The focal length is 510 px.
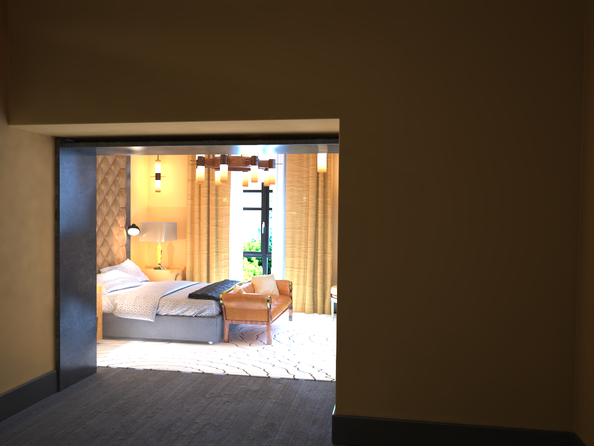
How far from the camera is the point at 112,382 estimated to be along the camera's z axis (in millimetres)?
4719

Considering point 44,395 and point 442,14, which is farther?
point 44,395

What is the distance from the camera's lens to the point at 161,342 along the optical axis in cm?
621

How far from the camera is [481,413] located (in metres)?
3.35

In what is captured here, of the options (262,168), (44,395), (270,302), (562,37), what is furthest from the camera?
(262,168)

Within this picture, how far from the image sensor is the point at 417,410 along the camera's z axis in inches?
134

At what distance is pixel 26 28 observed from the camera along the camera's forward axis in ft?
12.5

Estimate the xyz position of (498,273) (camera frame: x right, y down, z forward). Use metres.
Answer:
(1.30, 0.26, 3.31)

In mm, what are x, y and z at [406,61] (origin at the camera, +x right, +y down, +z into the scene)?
(715, -1127, 3364)

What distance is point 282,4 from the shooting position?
11.4 ft

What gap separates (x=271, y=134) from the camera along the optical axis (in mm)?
4134

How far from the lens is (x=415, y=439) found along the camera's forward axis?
11.2ft

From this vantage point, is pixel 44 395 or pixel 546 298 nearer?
pixel 546 298

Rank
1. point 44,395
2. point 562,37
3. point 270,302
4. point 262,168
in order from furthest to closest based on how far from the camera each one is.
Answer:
point 262,168
point 270,302
point 44,395
point 562,37

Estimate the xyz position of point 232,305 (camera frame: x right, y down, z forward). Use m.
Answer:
(-0.77, 0.86, 6.18)

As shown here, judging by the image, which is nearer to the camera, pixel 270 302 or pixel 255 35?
pixel 255 35

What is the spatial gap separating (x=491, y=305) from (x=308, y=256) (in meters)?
4.95

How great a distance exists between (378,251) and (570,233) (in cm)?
120

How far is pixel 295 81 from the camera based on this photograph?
3.49m

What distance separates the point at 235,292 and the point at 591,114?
14.1 feet

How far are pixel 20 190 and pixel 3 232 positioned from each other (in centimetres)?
37

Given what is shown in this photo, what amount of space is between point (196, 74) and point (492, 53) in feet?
6.48

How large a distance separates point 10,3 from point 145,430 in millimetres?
3294
